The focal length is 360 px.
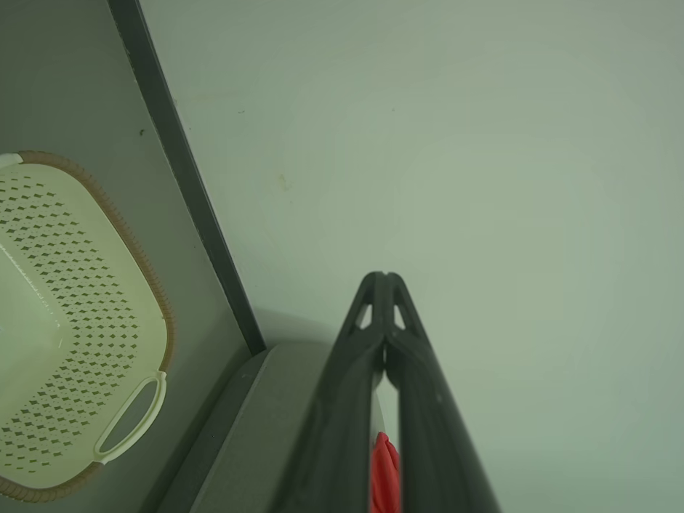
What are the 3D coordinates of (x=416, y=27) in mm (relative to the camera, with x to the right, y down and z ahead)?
(99, -305, 468)

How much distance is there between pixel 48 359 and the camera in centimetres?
45.3

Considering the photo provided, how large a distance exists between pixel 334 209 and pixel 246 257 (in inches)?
8.49

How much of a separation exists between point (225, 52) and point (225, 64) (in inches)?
0.63

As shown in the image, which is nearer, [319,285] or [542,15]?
[542,15]

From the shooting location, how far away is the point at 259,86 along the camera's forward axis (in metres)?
0.574

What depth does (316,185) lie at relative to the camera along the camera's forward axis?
63.3cm

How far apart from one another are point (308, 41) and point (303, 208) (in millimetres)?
262

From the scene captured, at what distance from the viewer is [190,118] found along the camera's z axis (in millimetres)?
616

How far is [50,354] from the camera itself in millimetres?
455

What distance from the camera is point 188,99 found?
602 mm

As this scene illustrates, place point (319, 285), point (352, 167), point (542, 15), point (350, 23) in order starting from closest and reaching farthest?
1. point (542, 15)
2. point (350, 23)
3. point (352, 167)
4. point (319, 285)

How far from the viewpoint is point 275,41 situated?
0.539 m

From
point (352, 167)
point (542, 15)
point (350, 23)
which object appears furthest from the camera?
point (352, 167)

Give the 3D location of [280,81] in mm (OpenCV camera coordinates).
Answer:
(-92, -270, 565)

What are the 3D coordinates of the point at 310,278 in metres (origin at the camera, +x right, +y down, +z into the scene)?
(-0.061, 0.045, 0.725)

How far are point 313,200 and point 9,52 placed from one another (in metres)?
0.427

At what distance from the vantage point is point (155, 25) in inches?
21.96

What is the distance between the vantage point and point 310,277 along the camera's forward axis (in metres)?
0.725

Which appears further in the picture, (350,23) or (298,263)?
(298,263)

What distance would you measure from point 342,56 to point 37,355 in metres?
0.568

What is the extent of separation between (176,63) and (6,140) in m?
0.254

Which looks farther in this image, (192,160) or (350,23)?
(192,160)
